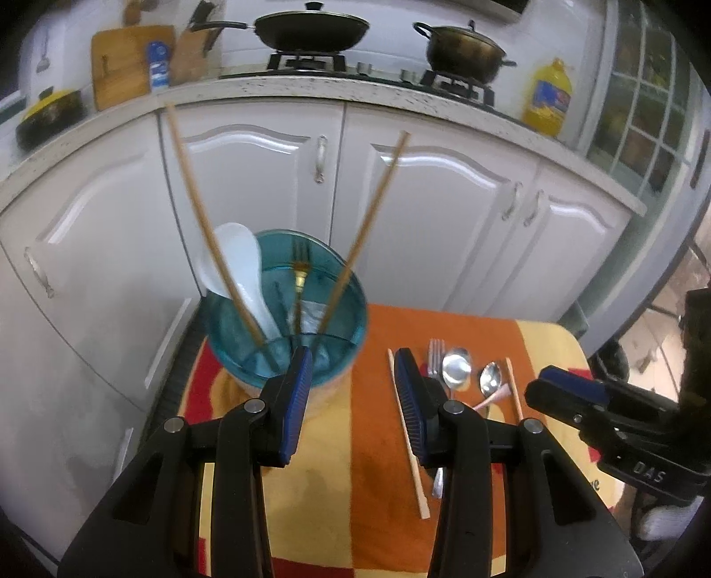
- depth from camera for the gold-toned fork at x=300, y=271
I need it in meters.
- ~0.234 meters
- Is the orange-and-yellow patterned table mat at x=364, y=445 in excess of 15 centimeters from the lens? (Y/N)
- Y
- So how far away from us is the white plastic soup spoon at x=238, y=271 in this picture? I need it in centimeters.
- ~19.6 centimeters
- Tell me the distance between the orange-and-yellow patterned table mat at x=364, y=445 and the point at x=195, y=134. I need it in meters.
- ~0.674 meters
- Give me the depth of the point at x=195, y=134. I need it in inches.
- ~18.8 inches
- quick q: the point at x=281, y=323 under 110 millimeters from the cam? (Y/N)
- N
